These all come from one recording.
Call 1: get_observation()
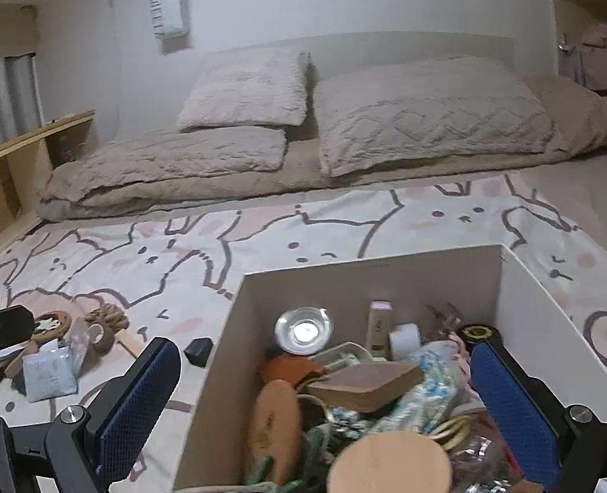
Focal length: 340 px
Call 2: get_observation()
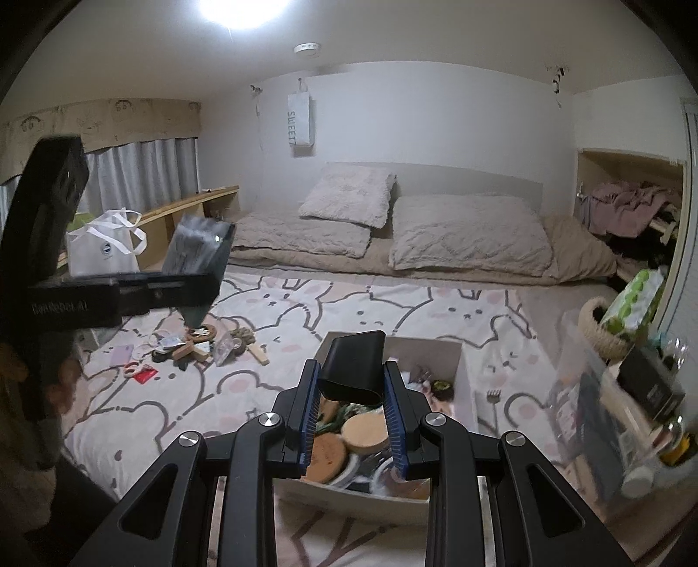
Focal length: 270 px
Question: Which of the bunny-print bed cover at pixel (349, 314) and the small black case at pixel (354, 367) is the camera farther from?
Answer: the bunny-print bed cover

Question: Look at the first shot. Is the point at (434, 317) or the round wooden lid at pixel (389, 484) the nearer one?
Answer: the round wooden lid at pixel (389, 484)

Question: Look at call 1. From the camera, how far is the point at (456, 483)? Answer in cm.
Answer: 13.5 centimeters

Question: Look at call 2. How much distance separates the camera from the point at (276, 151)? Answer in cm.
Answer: 127.8 centimeters

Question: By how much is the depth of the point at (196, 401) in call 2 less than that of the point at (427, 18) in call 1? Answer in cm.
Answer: 49.4 centimeters

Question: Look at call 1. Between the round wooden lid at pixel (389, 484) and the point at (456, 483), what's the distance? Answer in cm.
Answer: 3.6 centimeters

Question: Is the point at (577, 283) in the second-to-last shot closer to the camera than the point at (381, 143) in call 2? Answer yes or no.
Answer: yes

